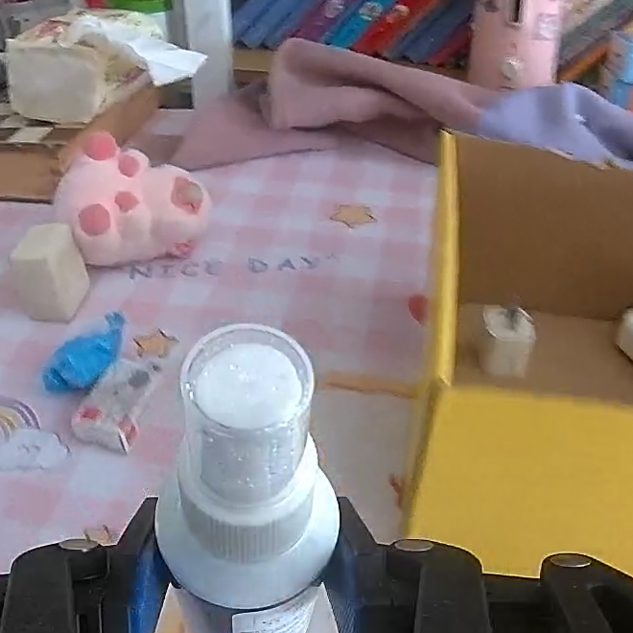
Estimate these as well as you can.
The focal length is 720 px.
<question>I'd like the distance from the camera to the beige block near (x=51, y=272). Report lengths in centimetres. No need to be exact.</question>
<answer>around 44 centimetres</answer>
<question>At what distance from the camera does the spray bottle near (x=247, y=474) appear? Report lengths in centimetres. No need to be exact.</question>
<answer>around 9 centimetres</answer>
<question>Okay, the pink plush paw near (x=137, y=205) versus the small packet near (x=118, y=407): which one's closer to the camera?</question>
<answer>the small packet</answer>
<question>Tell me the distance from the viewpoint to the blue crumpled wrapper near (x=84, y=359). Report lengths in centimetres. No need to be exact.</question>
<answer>around 40 centimetres</answer>
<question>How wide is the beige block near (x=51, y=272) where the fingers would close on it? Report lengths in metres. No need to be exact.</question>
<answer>around 0.05 metres</answer>
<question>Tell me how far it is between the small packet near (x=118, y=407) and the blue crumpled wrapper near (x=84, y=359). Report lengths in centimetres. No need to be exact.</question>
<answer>around 4 centimetres</answer>
